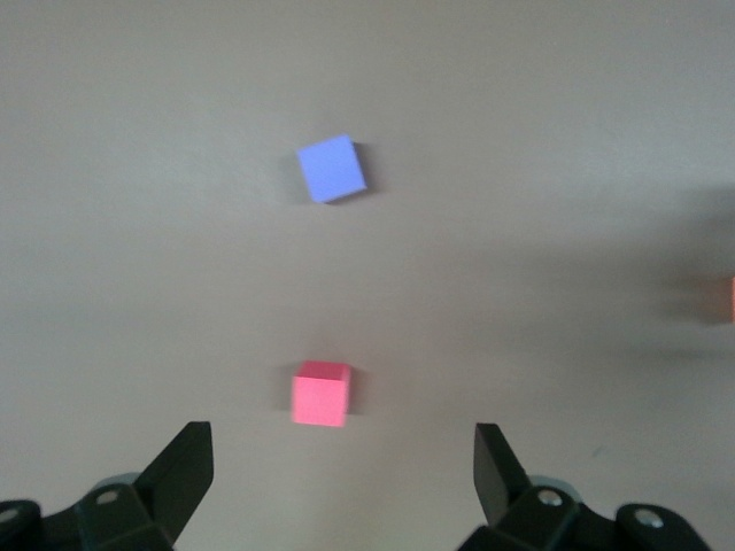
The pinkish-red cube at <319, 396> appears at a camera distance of 0.553 meters.
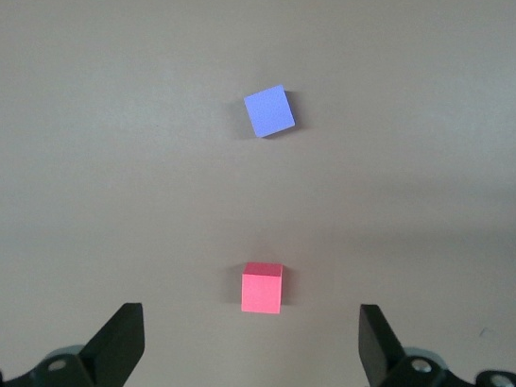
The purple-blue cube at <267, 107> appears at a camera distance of 0.538 meters.
